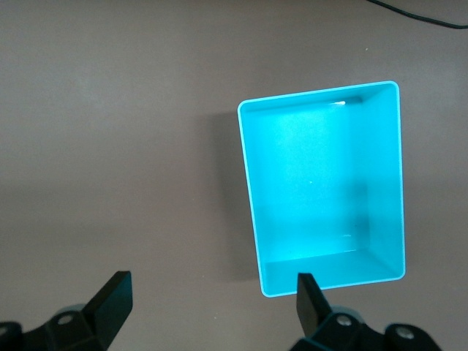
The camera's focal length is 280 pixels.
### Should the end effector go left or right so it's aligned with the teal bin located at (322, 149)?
right

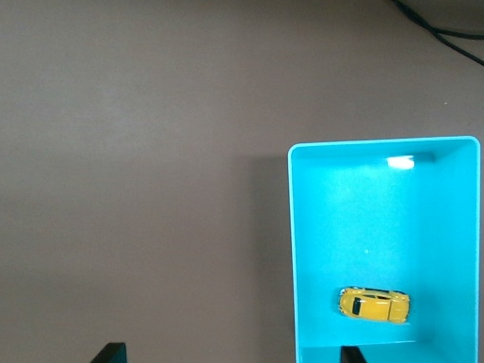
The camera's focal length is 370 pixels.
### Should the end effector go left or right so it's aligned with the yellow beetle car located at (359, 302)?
right

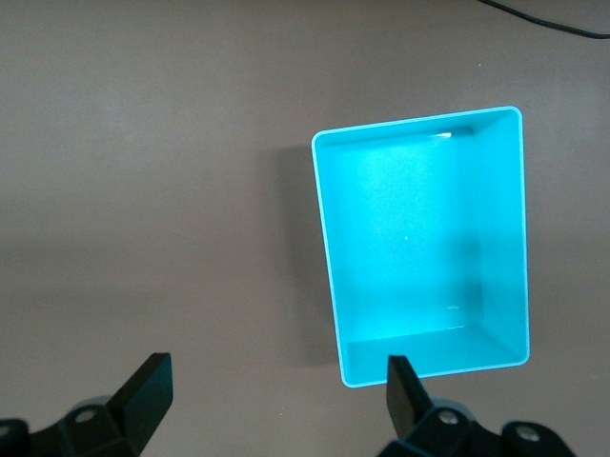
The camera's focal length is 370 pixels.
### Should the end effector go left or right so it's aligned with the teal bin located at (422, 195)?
right

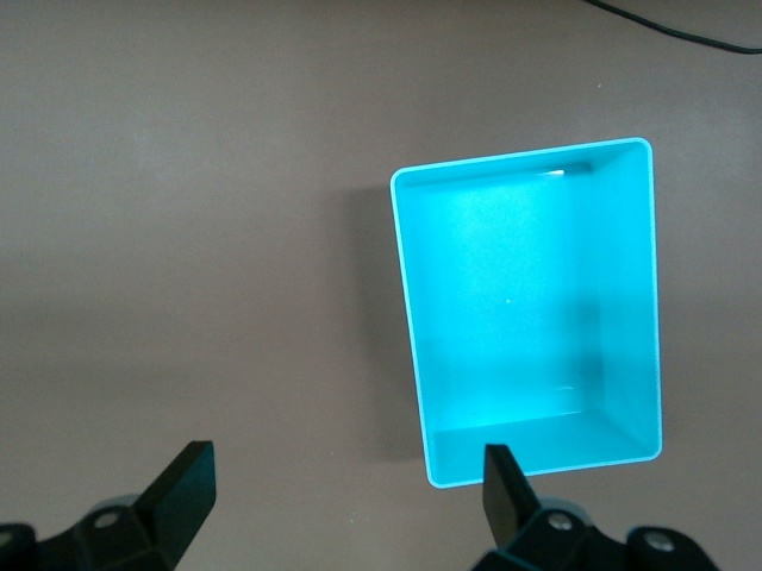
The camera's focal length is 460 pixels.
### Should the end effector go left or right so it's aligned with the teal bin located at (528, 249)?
right

